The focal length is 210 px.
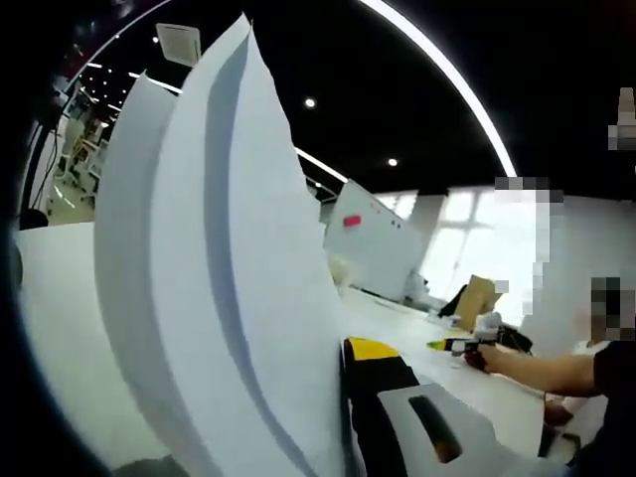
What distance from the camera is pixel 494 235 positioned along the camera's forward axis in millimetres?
2202

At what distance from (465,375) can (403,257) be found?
1.320 m

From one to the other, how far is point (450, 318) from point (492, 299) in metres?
0.459

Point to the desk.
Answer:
[50,298]

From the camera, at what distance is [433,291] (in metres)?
2.642

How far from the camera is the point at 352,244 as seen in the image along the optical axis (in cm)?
133.5

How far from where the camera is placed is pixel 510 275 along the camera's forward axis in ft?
5.929

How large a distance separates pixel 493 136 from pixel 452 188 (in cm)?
167.8

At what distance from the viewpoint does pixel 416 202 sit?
3.701 metres

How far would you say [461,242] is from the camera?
260.4cm

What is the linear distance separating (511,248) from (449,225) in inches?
44.00

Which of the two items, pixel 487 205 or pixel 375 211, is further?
pixel 487 205

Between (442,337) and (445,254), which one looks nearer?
(442,337)

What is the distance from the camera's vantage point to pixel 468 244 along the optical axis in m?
2.498

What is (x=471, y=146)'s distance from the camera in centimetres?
227.8

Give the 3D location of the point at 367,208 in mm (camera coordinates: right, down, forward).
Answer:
(200, -206, 1356)

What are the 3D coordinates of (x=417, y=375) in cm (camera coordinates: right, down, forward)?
(13.1, 21.9, 26.9)

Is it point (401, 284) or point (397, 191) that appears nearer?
point (401, 284)
